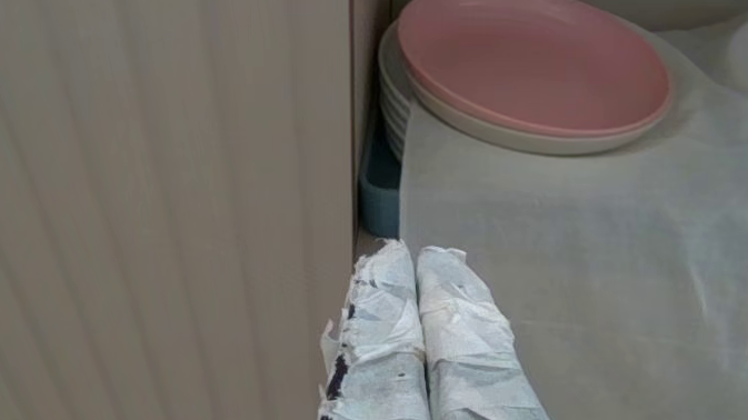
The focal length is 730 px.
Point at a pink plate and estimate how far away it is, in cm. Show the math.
Position in the image: (527, 58)
Endpoints: (398, 27), (671, 95)
Span in pixels = √((671 - 398)² + (95 - 27)²) = 281 px
Physical span ≈ 20.1 cm
Depth = focal length × physical span / span in pixels = 730 × 20.1 / 281 = 52.2 cm
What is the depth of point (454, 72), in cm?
52.8
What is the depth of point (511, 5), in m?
0.593
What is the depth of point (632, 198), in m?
0.480
